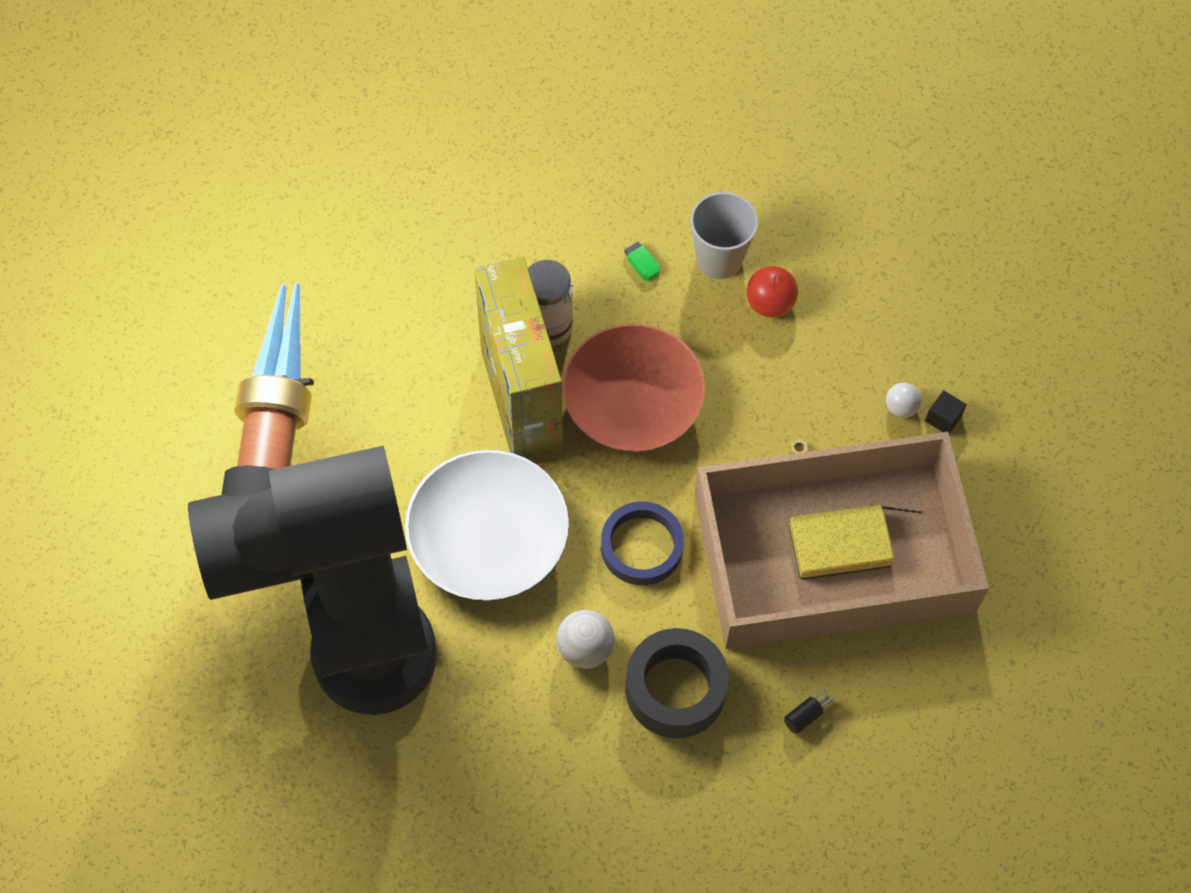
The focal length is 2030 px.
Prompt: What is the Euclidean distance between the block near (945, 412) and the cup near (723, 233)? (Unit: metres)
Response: 0.37

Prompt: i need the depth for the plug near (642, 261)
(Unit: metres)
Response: 2.56

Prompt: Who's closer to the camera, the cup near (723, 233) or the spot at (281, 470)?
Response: spot at (281, 470)

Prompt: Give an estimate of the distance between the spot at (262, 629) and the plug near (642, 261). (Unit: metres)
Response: 0.66

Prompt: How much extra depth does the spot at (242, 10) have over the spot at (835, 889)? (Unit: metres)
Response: 0.50

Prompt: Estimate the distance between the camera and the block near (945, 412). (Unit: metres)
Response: 2.45

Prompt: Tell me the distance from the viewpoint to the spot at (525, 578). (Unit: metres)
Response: 2.37

